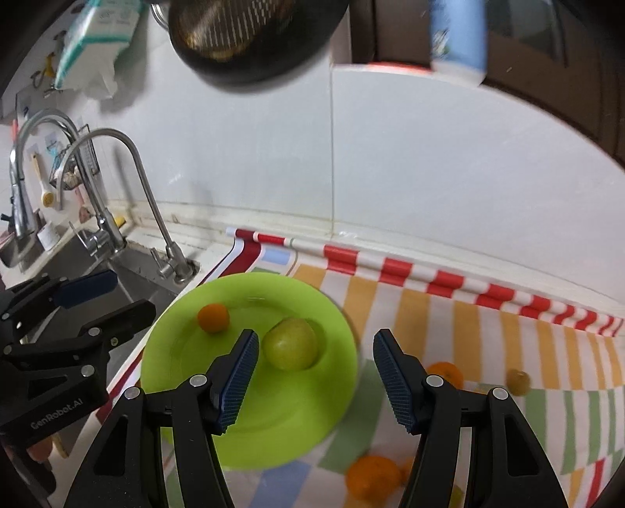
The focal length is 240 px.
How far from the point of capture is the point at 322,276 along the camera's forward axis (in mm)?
310

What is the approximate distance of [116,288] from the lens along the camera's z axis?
339mm

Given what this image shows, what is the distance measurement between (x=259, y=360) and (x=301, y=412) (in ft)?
0.224

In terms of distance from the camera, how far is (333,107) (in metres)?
0.203

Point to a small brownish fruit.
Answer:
(518, 383)

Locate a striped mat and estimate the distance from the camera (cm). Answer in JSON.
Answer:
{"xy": [488, 336], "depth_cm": 22.2}

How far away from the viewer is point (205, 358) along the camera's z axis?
0.217 metres

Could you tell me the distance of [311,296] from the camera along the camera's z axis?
26.3 centimetres

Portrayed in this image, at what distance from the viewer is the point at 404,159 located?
0.213m

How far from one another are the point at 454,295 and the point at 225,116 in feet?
1.202

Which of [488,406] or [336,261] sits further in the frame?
[336,261]

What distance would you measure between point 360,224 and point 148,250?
40.5 centimetres

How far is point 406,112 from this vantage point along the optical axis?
0.592ft

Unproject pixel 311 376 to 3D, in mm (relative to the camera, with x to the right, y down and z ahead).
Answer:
(-4, 97, 204)

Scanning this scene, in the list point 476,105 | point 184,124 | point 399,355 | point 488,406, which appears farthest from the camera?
point 184,124

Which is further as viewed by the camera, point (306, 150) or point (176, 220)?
point (176, 220)

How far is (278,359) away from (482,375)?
8.23 inches

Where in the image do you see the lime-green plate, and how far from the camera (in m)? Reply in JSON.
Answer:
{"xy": [274, 422], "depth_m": 0.170}

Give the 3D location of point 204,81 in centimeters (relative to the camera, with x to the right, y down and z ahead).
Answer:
(-14.3, -24.0, 21.3)

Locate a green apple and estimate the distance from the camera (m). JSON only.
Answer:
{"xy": [290, 349], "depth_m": 0.190}

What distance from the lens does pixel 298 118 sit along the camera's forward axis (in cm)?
22.2
